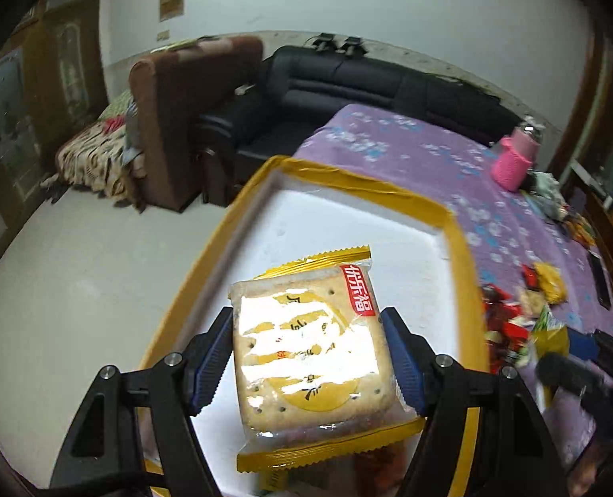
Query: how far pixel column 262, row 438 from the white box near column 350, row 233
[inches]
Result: Measured point to point, pixel column 262, row 438 and the white box near column 350, row 233 are 8.2 in apart.
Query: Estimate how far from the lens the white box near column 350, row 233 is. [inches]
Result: In camera coordinates, the white box near column 350, row 233 has a depth of 9.8 in.
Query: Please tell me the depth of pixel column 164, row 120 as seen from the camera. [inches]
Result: Pixel column 164, row 120 lies at roughly 33.7 in from the camera.
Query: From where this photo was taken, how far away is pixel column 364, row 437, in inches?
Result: Pixel column 364, row 437 lies at roughly 2.8 in from the camera.
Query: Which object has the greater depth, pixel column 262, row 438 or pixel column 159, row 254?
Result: Of pixel column 262, row 438 and pixel column 159, row 254, the camera is farther from pixel column 159, row 254.
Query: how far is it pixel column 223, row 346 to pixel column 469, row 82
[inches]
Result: From pixel column 223, row 346 to pixel column 469, row 82 it is 71.3 in.
